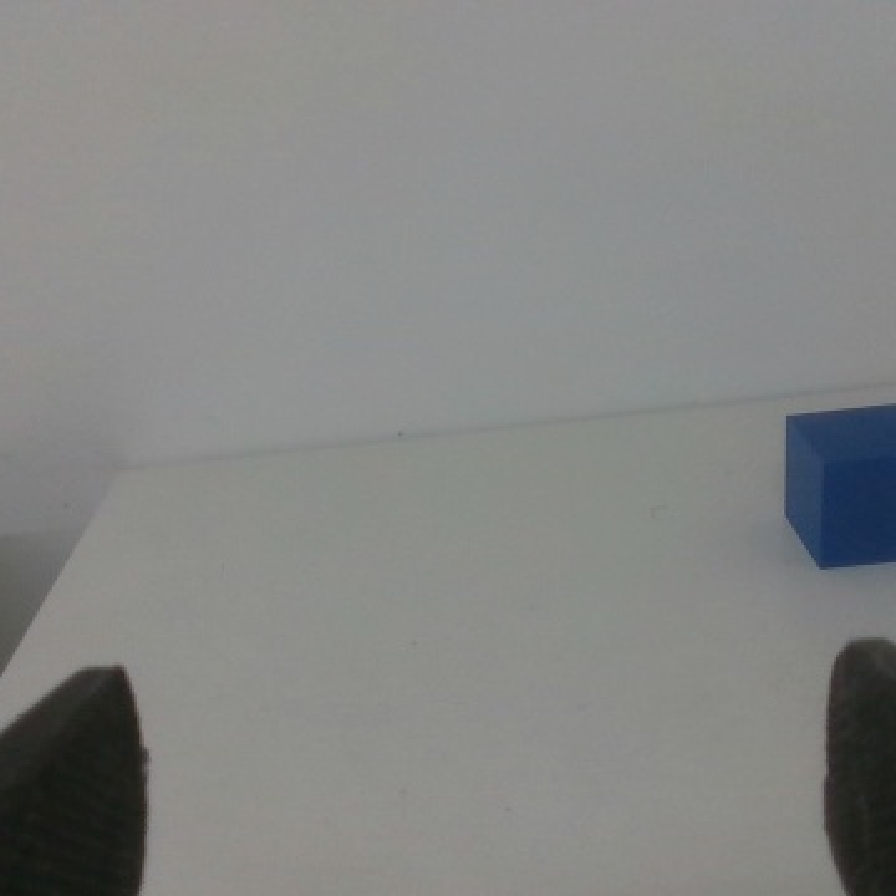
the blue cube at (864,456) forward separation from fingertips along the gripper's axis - 327 millimetres
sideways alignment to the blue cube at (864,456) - right 162 millimetres
